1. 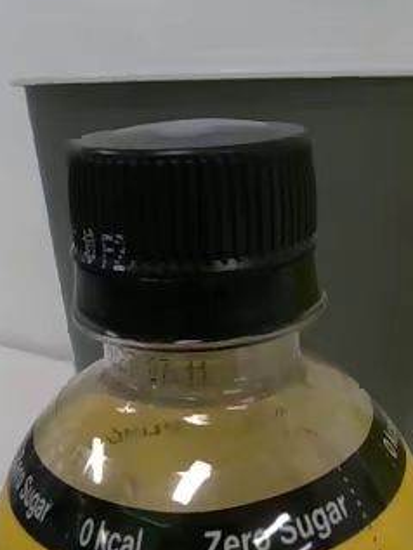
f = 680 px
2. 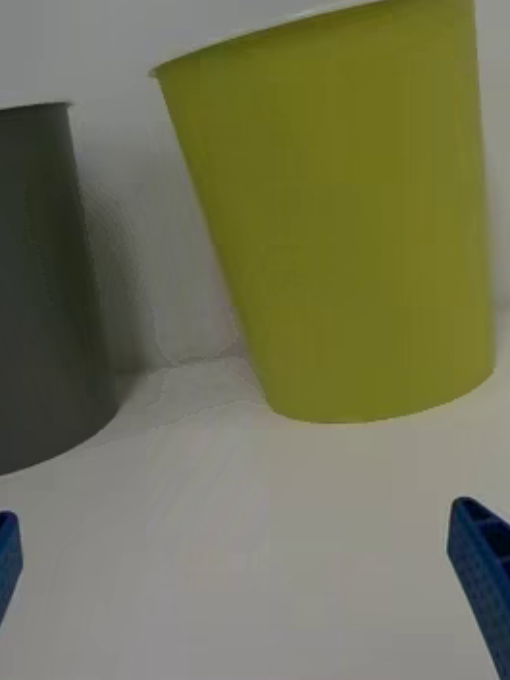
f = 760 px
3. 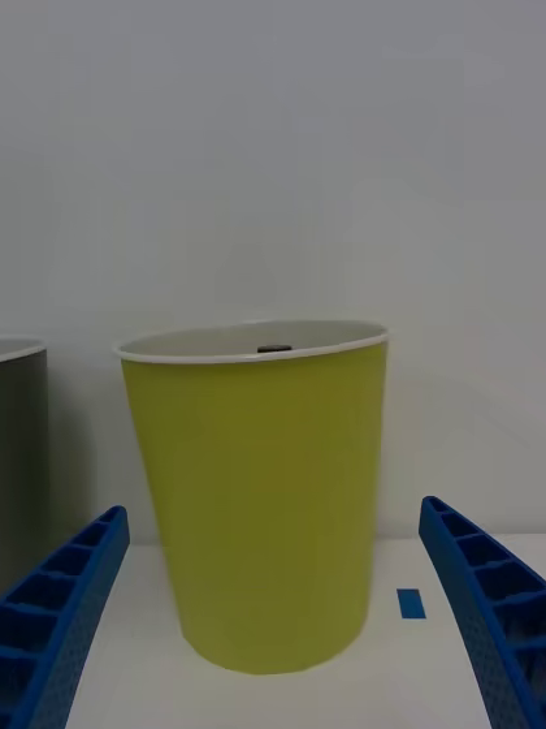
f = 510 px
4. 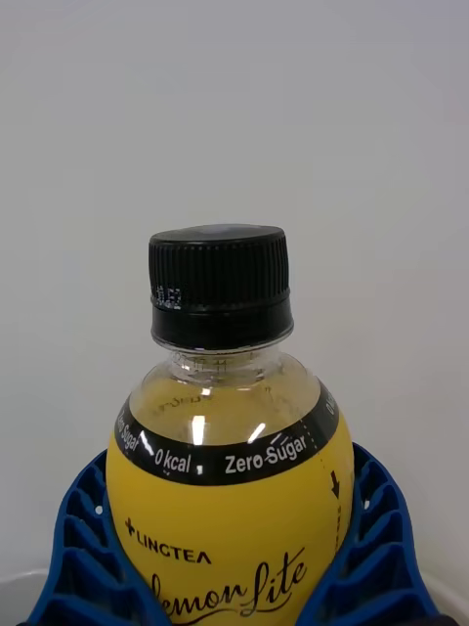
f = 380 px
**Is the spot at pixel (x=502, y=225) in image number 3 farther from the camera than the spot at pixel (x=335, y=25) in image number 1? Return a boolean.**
True

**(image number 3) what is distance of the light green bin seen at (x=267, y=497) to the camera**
Approx. 32.6 cm.

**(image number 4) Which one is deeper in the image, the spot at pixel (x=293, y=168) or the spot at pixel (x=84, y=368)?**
The spot at pixel (x=84, y=368).

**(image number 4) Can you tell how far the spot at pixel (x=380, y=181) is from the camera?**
Approx. 22.9 cm.

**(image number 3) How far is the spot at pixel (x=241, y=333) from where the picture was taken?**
Approx. 44.9 cm.

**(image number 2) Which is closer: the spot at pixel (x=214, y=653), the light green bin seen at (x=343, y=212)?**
The spot at pixel (x=214, y=653).

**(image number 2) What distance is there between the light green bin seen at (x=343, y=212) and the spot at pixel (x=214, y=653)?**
Approx. 23.9 cm.

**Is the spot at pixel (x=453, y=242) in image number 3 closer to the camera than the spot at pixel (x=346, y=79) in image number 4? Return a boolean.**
False

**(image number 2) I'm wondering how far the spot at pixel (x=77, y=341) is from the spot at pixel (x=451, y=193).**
Approx. 26.7 cm.

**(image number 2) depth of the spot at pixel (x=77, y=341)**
Approx. 52.4 cm.

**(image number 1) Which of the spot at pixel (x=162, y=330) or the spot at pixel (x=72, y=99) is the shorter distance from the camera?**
The spot at pixel (x=162, y=330).

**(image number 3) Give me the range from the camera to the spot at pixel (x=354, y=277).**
Approx. 47.4 cm.

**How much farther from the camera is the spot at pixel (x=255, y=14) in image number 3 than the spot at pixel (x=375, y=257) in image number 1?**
17.4 cm.

